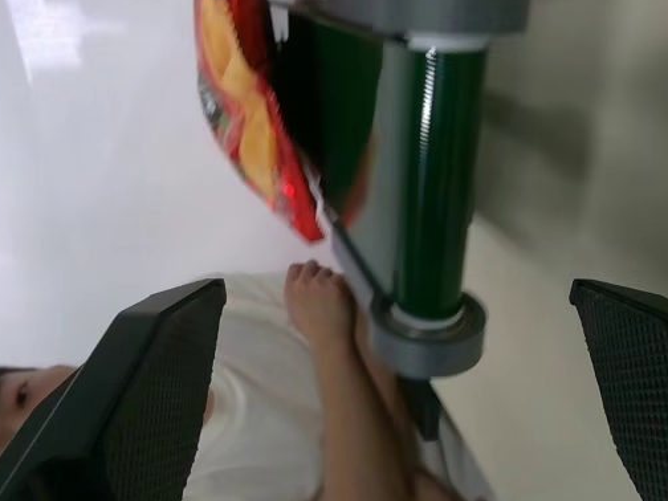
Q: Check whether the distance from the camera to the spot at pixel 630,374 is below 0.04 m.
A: no
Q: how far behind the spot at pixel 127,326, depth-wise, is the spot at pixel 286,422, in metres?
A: approx. 0.612 m
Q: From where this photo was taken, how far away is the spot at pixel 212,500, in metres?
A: approx. 0.616 m
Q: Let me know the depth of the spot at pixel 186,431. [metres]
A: approx. 0.081 m
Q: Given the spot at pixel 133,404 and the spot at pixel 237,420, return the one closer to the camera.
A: the spot at pixel 133,404
